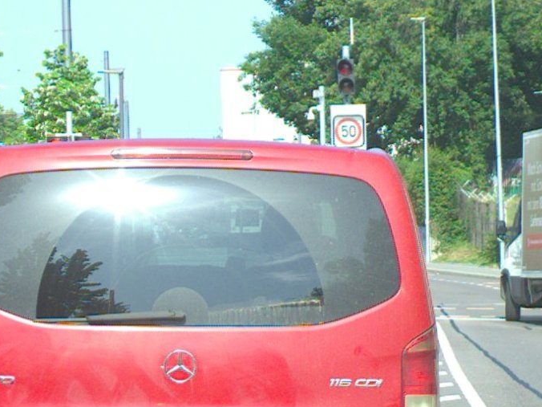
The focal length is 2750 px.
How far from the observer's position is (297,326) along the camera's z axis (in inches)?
356

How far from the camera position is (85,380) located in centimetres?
904

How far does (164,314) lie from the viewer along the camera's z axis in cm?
911

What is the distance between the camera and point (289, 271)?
9.09m

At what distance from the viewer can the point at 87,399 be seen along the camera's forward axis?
903 centimetres

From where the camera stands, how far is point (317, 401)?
9.06 metres
